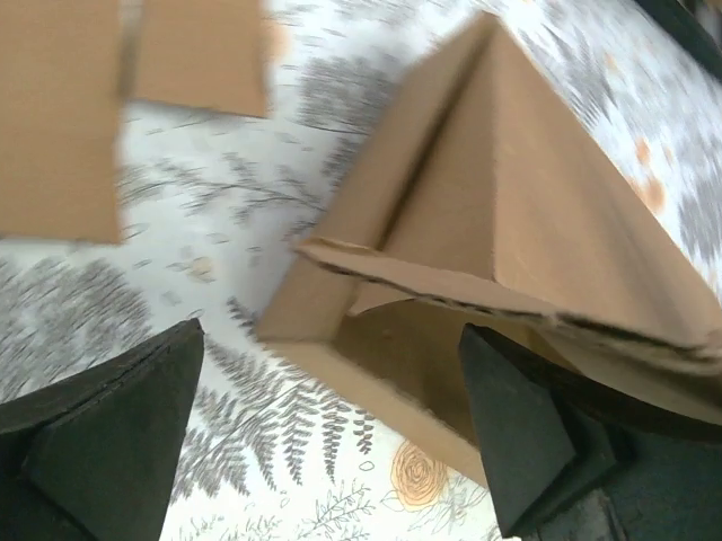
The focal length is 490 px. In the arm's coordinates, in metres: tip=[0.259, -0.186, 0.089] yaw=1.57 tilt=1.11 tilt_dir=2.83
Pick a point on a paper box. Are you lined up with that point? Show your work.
Paper box: pixel (487, 228)
Going straight down, the gripper lands at: (241, 339)
Offset right in the picture ≈ 0.044 m
Offset up in the picture ≈ 0.035 m
Picture right, in the arm's axes = (cos(yaw), sin(yaw)) = (cos(1.57), sin(1.57)) = (0.001, 1.000)
Picture up, in the arm's axes = (-sin(yaw), cos(yaw)) = (-1.000, 0.001)
Move = offset right × picture right + offset up × picture up = 0.044 × (0.001, 1.000) + 0.035 × (-1.000, 0.001) = (-0.035, 0.044) m
Goal = tip + move = (0.259, -0.186) + (-0.035, 0.044) = (0.224, -0.142) m
Length of the move = √((-0.035)² + 0.044²) = 0.056 m
Lined up (within 0.02 m)? 0.056 ≥ 0.02, so no
